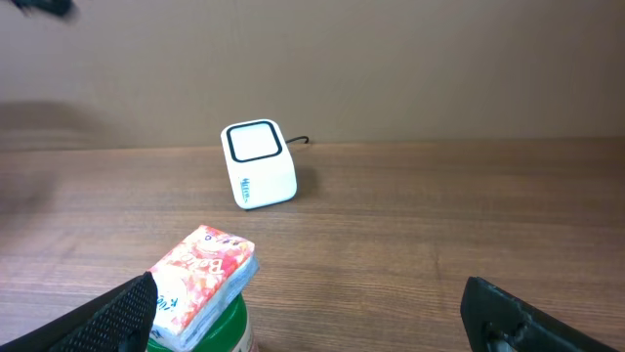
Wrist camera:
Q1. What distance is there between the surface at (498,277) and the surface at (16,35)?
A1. 88.6 cm

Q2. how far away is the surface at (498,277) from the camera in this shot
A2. 30.4 cm

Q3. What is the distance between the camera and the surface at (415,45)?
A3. 51.5 cm

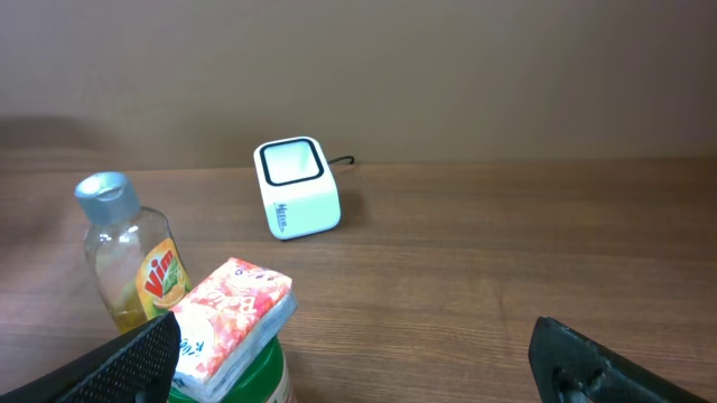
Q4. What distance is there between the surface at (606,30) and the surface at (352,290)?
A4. 47.7 cm

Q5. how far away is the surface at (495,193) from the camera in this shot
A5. 49.9 cm

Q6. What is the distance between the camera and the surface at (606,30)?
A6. 47.9 cm

